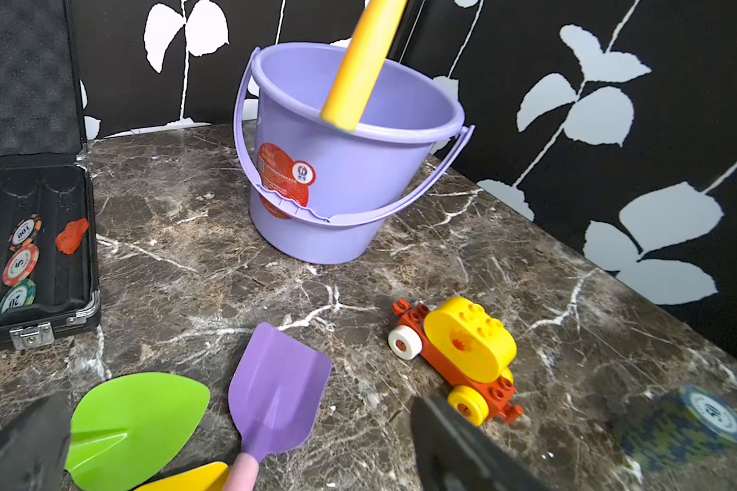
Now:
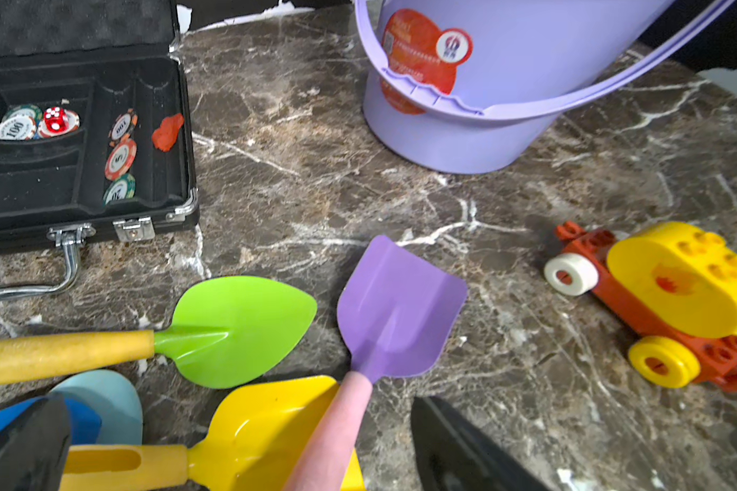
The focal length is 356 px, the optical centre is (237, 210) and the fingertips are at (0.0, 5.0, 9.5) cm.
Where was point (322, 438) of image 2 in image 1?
out of view
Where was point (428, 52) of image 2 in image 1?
[287, 174]
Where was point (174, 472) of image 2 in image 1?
out of view
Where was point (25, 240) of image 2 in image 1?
out of view
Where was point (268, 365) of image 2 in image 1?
[164, 460]
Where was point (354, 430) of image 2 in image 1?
out of view
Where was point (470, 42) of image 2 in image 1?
[314, 171]
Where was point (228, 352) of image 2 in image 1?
[126, 453]
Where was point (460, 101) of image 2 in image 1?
[314, 212]
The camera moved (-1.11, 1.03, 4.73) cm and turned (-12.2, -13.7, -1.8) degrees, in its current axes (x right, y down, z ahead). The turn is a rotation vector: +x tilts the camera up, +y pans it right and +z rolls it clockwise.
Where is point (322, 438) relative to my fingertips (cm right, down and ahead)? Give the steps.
Same point in image 1: out of view, so can't triangulate
Estimated depth ≈ 19.4 cm
Right of the camera ≈ 4.7 cm
Down from the camera ≈ 11.7 cm
Offset = (right, down, depth) - fingertips = (4.7, 11.7, 19.4) - (0.0, 5.0, 9.5) = (4.7, 6.7, 9.9) cm
Would closing now pinch that exact spot? no
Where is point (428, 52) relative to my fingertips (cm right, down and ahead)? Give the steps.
Same point in image 1: (287, 174)
Lens distortion: small
With the camera's turn undone = (287, 174) rotated by (12.2, 13.7, 1.8) degrees = (386, 92)
Disparity in x = 386 - 428 = -42 px
Pixels from centre = 386 - 237 = 149 px
Depth = (focal length × move right - pixels from centre × move ahead) / disparity = (356 × (-1.11) - 149 × 4.73) / (-42) = (-395.16 - 704.77) / (-42) = -1099.93 / (-42) = 26.2 cm
Right of the camera ≈ 14.1 cm
Down from the camera ≈ -10.9 cm
Offset = (right, down, depth) - fingertips = (14.1, -10.9, 26.2) - (0.0, 5.0, 9.5) = (14.1, -15.9, 16.7) cm
Would closing now pinch that exact spot? no
